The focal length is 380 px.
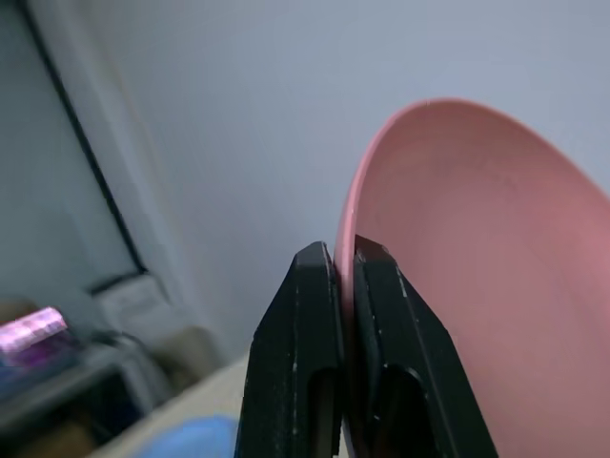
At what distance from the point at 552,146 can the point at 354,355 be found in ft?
0.552

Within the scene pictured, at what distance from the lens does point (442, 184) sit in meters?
0.147

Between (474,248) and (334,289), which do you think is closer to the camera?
(334,289)

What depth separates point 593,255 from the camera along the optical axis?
7.00 inches

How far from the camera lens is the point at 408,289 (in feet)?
0.231

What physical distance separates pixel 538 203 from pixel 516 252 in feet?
0.102

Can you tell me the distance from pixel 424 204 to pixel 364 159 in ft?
0.173

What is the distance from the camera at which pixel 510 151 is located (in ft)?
0.560

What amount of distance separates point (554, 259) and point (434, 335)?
14.7cm

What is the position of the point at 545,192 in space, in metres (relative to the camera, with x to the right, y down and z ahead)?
(0.119, -0.018, 0.180)

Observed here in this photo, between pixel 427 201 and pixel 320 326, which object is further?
pixel 427 201

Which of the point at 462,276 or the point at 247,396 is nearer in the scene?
the point at 247,396

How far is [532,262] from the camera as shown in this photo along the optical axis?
169 mm

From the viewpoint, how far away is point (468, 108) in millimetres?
146

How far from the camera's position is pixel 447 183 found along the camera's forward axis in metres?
0.149

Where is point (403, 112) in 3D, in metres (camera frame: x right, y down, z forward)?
(0.033, -0.037, 0.119)

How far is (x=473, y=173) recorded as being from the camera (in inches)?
6.34

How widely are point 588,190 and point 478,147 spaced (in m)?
0.072

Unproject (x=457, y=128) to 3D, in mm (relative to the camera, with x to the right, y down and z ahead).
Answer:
(62, -40, 147)

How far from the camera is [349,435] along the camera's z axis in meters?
0.070

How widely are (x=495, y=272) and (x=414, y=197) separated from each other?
54 millimetres
